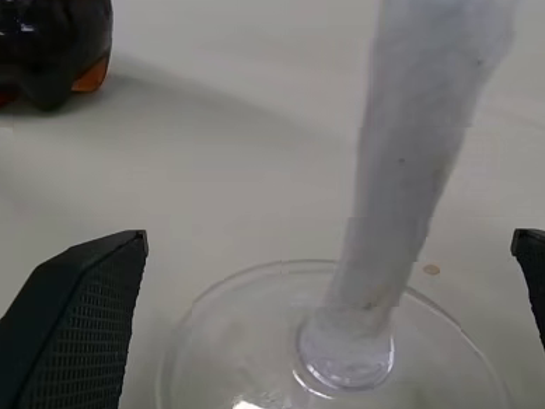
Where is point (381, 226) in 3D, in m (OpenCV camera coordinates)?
(0.019, 0.004, 0.094)

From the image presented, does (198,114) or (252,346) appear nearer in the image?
(252,346)

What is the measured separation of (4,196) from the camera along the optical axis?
0.564 ft

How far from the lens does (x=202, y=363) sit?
0.12 metres

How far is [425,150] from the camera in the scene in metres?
0.08

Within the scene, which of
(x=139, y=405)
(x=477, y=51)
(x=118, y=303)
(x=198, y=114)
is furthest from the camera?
(x=198, y=114)

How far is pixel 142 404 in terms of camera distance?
11.1 cm

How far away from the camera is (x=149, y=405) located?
0.364 feet

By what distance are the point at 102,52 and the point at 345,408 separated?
17.4 centimetres

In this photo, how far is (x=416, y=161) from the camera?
8.2cm

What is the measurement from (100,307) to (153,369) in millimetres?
45

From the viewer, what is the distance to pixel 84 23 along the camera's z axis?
209mm

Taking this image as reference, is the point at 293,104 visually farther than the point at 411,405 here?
Yes

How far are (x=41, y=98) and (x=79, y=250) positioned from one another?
0.507 feet

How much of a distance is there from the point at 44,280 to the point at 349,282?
6.2cm

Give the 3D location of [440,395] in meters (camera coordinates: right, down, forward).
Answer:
(0.035, 0.040, 0.116)

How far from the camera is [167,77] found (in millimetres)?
256

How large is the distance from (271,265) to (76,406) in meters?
0.08

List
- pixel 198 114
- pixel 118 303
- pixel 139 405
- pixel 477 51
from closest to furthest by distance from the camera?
pixel 477 51, pixel 118 303, pixel 139 405, pixel 198 114

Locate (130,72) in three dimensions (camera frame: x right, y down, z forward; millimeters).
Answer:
(-66, -62, 259)

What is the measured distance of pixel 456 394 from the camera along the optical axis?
116 millimetres

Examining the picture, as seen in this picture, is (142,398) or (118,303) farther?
(142,398)

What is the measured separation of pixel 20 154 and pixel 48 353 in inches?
5.98
